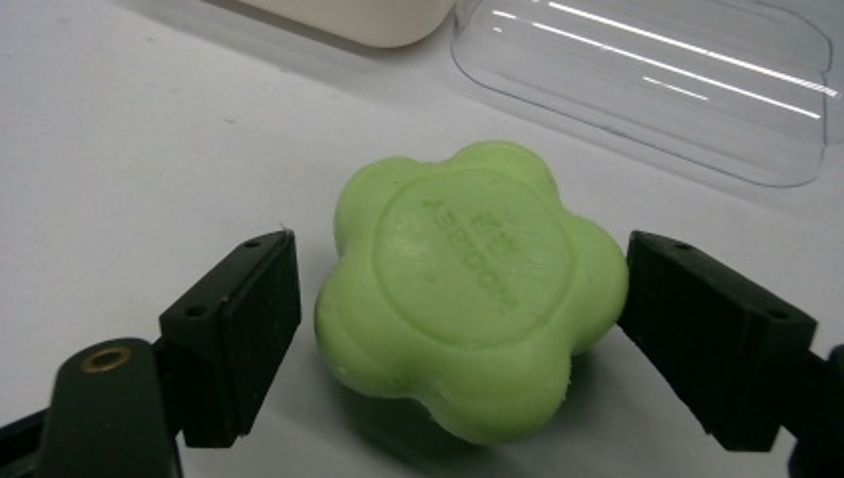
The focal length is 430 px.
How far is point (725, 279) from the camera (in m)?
0.071
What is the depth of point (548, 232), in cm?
8.6
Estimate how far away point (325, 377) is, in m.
0.107
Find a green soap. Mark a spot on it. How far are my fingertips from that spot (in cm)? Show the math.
Where the fingertips would meet: at (455, 264), depth ≈ 11.2 cm
Green soap: at (474, 299), depth ≈ 7.9 cm
Forward = object depth - fingertip depth = 7.9 - 11.2 = -3.3 cm
Right of the fingertips ≈ 0.1 cm
Down from the fingertips ≈ 0.5 cm
Distance = sqrt(forward^2 + right^2 + down^2) = sqrt((-3.3)^2 + 0.1^2 + 0.5^2) = 3.3 cm
